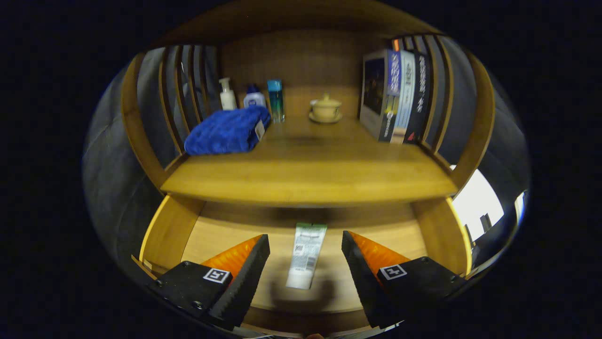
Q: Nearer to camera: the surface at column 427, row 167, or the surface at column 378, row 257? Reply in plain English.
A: The surface at column 378, row 257, by the look of it.
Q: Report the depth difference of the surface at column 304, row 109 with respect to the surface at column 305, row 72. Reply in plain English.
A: By about 3.7 in.
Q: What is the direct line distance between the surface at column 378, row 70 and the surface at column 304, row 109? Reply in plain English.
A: About 11.6 in, straight-line.
